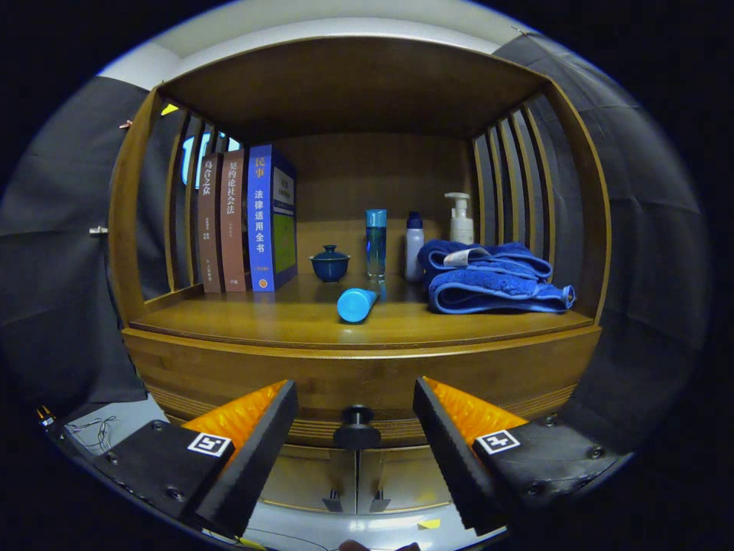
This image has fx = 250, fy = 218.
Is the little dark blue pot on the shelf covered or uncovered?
It is covered, with its lid sitting on top.

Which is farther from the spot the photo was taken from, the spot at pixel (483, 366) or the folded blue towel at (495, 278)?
The folded blue towel at (495, 278)

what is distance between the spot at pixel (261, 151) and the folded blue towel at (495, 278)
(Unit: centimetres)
40.5cm

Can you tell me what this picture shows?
A two-fingered gripper faces a wooden cabinet shelf holding books, a lidded pot, several bottles and a blue towel.

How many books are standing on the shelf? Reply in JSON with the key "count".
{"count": 3}

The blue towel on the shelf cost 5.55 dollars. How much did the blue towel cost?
The blue towel cost 5.55 dollars.

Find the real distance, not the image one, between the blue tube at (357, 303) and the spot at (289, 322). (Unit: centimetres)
7.5cm

